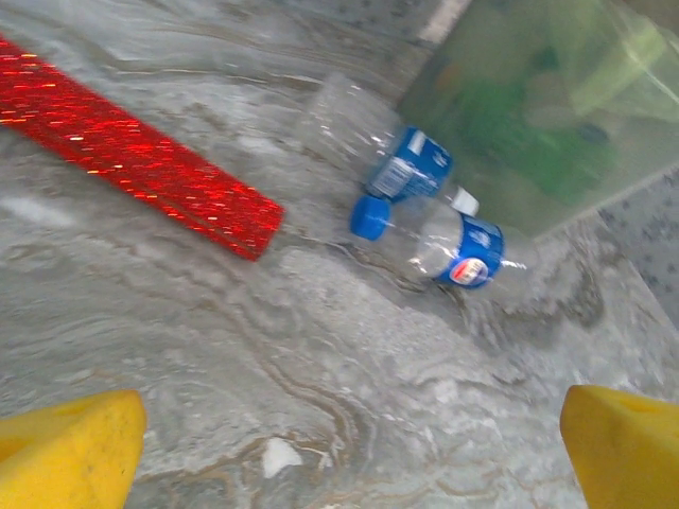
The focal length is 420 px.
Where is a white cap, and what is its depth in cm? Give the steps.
Pixel: (463, 202)
Endpoints: (454, 195), (477, 212)
Span in pixels = √((477 − 454)² + (212 − 195)²) = 29 px
True span ≈ 2.5 cm
Distance = focal length × true span ÷ span in pixels = 420 × 2.5 ÷ 29 = 36.2 cm
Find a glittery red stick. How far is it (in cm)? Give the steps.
Pixel: (67, 117)
Endpoints: (109, 181), (143, 124)
Span in pixels = √((143 − 109)² + (181 − 124)²) = 66 px
True span ≈ 3.6 cm
Distance = focal length × true span ÷ span in pixels = 420 × 3.6 ÷ 66 = 22.9 cm
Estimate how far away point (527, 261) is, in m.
0.329
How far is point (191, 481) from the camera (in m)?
0.190
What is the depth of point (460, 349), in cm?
32.3
